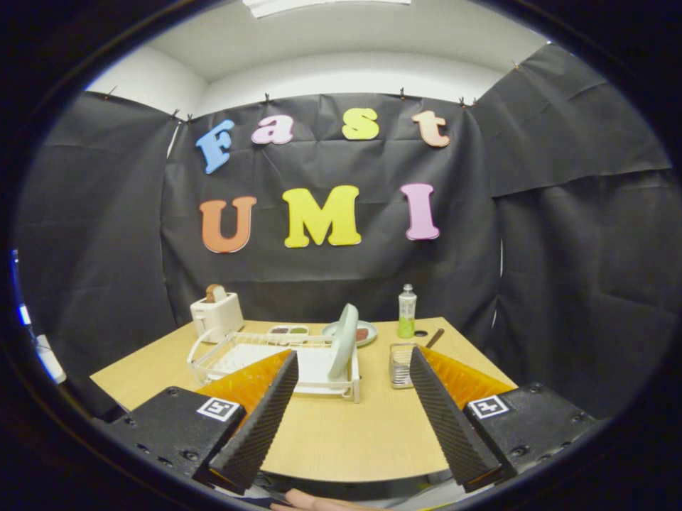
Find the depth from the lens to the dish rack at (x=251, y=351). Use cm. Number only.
59.0
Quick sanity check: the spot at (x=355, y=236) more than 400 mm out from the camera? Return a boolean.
true
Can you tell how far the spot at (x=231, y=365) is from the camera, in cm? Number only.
50.0
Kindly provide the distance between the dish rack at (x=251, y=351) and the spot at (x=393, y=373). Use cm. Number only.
41.5
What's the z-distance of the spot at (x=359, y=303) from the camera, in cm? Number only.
98.6
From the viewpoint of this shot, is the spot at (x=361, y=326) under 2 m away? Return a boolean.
true
